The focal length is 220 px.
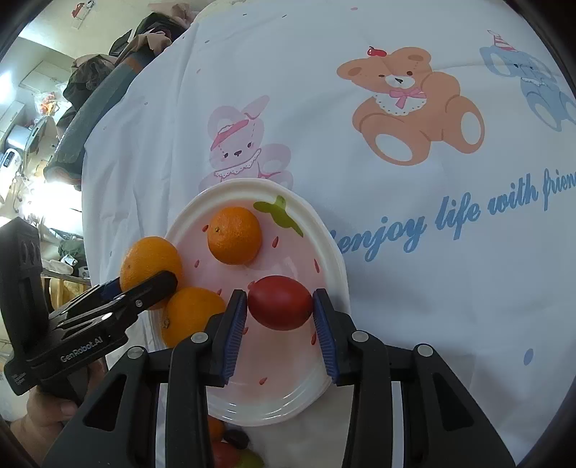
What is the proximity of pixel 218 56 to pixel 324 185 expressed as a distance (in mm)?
327

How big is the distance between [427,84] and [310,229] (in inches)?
6.07

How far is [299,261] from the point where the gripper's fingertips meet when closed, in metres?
0.034

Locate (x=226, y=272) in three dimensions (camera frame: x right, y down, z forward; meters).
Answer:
(-0.046, 0.029, 0.189)

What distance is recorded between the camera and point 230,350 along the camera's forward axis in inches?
3.07

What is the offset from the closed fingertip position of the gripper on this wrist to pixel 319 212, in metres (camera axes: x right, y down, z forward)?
(0.026, -0.055, 0.019)

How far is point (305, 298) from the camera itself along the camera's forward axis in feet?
0.369

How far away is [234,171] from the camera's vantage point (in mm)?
204

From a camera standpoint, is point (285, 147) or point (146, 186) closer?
point (285, 147)

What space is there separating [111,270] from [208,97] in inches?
12.17

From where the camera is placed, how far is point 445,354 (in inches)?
3.34

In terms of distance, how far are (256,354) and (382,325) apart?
0.322 feet

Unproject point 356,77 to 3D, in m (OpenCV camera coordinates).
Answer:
(0.068, -0.142, 0.147)

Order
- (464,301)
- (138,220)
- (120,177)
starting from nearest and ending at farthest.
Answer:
(464,301), (138,220), (120,177)

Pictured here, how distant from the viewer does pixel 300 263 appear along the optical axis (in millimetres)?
151

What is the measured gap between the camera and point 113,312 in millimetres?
106

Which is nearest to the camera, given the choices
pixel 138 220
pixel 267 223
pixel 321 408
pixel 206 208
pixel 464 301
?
pixel 464 301

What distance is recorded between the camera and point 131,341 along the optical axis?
0.221 metres

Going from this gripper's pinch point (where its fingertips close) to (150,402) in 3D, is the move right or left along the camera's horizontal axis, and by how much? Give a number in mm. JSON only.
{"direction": "left", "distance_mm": 45}

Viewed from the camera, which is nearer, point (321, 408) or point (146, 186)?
point (321, 408)

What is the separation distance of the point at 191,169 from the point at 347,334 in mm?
236

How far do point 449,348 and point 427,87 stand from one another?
0.183 m

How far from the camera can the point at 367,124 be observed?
13.7 centimetres

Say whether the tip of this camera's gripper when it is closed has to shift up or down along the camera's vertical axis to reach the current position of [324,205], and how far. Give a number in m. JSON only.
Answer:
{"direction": "up", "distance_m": 0.060}

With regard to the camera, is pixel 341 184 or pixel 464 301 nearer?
pixel 464 301

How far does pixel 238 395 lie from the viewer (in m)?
0.144

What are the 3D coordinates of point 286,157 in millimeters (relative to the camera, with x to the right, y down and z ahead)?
(6, -67, 172)
